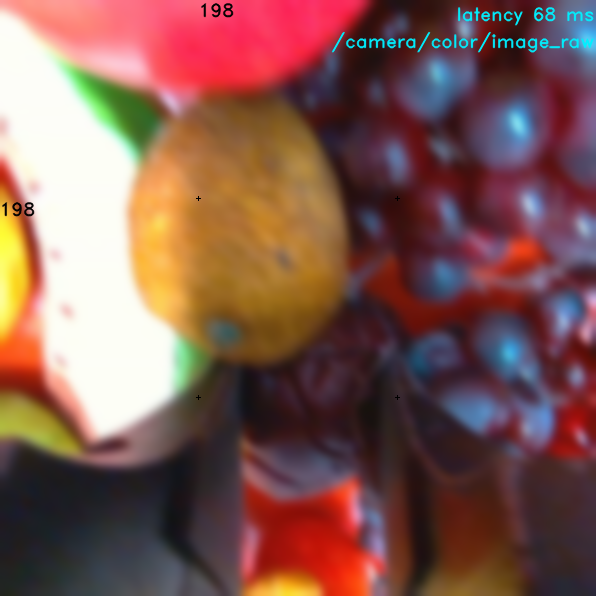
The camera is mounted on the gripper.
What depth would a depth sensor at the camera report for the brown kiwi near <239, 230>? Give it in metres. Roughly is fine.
0.10
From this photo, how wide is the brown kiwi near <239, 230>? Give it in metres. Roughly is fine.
0.05
